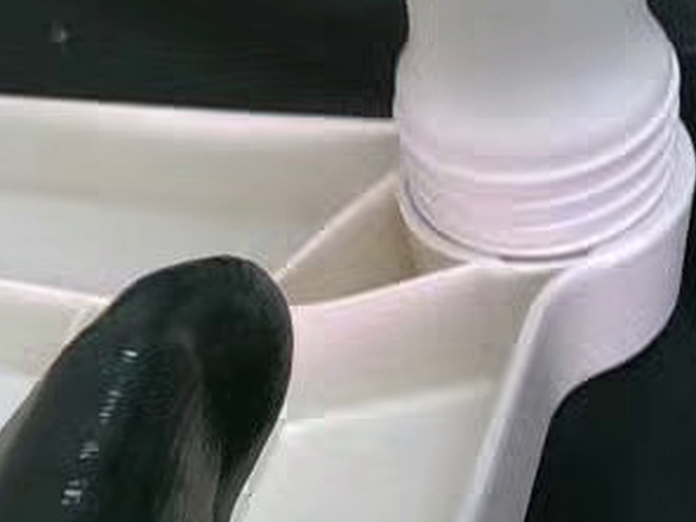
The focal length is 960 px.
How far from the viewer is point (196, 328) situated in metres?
0.083

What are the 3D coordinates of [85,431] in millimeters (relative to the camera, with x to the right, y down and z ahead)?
(-18, 11, 67)

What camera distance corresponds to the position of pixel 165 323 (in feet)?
0.266

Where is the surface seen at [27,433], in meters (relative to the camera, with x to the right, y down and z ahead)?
(-0.022, 0.012, 0.068)

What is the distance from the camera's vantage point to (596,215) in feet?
0.575

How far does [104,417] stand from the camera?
0.223 ft

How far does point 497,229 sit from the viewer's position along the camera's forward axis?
0.180 metres

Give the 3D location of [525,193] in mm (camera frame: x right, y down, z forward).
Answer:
(33, -13, 175)

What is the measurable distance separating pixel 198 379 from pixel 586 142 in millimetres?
112

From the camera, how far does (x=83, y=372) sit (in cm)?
7.3

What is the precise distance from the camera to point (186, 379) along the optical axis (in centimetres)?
7.6

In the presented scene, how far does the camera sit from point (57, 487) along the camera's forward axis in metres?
0.063

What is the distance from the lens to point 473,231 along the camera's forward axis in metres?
0.183
